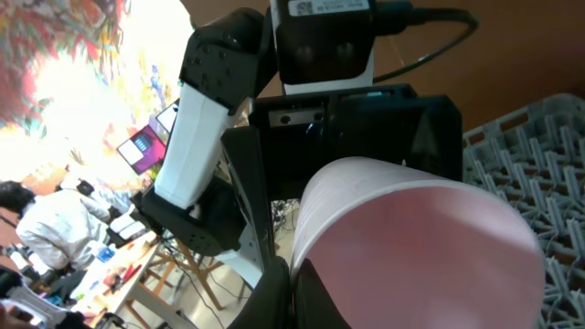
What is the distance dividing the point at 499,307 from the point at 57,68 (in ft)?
11.746

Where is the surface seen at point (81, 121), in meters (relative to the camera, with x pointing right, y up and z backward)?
(-2.087, 0.426, -2.948)

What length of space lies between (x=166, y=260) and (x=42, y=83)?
2.123m

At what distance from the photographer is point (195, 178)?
0.343 meters

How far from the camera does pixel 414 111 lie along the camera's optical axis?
0.536ft

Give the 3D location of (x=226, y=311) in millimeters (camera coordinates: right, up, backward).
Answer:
(-462, -1074, -2146)

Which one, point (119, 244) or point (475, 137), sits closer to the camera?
point (475, 137)

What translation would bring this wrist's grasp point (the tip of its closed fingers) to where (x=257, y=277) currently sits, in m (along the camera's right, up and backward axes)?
(-0.050, -0.141, -0.363)

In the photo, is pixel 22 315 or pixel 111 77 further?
pixel 111 77

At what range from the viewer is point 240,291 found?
2217 mm

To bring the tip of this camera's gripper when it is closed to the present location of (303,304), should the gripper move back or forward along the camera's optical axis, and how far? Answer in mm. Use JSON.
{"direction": "back", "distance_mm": 31}

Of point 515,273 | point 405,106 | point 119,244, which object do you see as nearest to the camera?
point 515,273

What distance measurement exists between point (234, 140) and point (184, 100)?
0.478 feet

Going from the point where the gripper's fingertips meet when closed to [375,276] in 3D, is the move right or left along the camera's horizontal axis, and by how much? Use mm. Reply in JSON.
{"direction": "right", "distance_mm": 40}

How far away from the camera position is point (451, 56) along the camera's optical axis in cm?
69.2

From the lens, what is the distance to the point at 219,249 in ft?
1.306

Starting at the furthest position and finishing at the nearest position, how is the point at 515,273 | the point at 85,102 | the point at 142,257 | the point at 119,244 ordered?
the point at 85,102 > the point at 119,244 > the point at 142,257 > the point at 515,273

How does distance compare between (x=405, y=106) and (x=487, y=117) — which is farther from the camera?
(x=487, y=117)

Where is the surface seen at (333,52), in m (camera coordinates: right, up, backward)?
(0.021, 0.055, -0.147)

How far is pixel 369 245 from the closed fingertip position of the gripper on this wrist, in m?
0.060

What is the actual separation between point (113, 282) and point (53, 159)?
8.183 feet

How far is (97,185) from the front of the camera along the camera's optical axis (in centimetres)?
328.3

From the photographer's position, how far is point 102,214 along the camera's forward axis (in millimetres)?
2172

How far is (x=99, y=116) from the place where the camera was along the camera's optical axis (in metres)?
2.913

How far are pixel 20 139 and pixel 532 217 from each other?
415.7 cm

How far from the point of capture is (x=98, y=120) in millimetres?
2928

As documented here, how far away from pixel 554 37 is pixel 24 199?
2.941 meters
